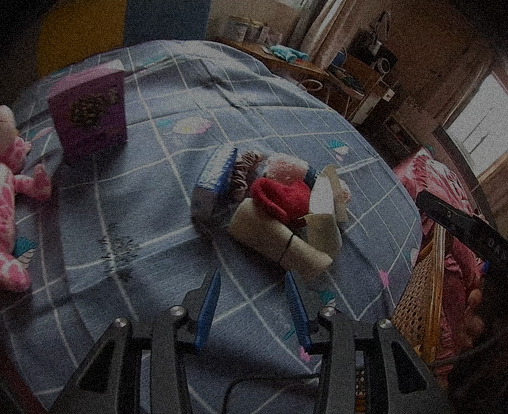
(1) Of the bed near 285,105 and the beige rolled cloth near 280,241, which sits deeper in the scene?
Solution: The bed is deeper.
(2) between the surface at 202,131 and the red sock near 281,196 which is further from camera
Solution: That would be the surface at 202,131.
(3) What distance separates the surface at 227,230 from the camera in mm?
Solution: Roughly 212 mm from the viewpoint.
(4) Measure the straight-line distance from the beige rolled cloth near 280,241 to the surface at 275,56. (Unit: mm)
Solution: approx 953 mm
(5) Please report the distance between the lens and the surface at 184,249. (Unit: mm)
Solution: About 186 mm from the camera.
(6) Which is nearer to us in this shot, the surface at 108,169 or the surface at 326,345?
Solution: The surface at 326,345 is nearer.
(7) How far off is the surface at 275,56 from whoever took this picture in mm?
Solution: The camera is 679 mm from the surface at 275,56.
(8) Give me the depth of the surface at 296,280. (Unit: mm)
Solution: Roughly 99 mm.
